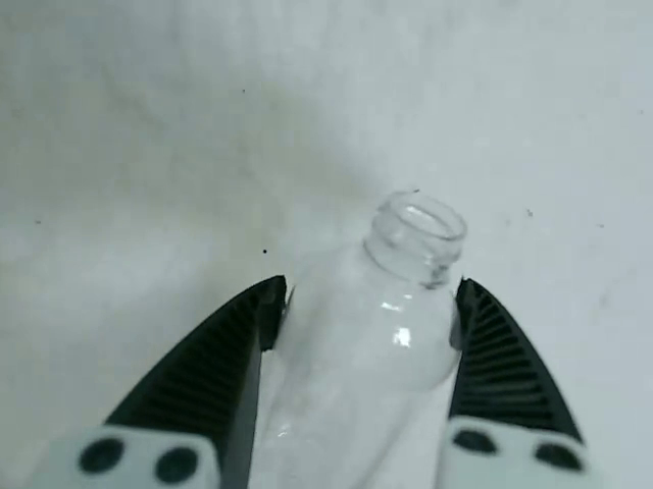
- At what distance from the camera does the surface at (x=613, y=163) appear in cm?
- 16.1 centimeters.
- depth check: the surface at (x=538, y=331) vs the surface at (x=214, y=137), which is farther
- The surface at (x=538, y=331).
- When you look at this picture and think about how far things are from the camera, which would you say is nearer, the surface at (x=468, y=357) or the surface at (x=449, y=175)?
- The surface at (x=468, y=357).
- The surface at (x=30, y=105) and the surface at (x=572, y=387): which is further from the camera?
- The surface at (x=572, y=387).
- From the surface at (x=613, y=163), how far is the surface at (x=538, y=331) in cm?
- 6.7 centimeters.
